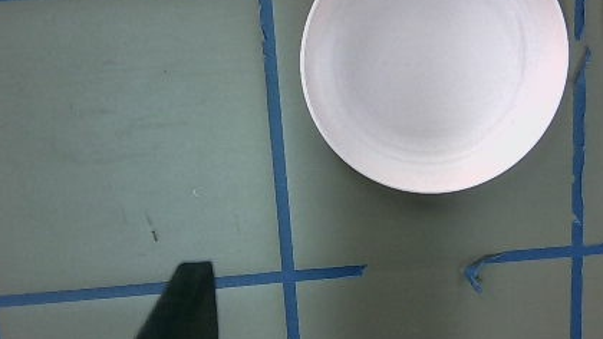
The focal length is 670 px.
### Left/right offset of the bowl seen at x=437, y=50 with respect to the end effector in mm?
right: 33

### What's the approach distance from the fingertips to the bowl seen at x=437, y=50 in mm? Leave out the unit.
362

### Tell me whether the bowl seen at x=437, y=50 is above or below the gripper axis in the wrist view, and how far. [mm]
up: 13

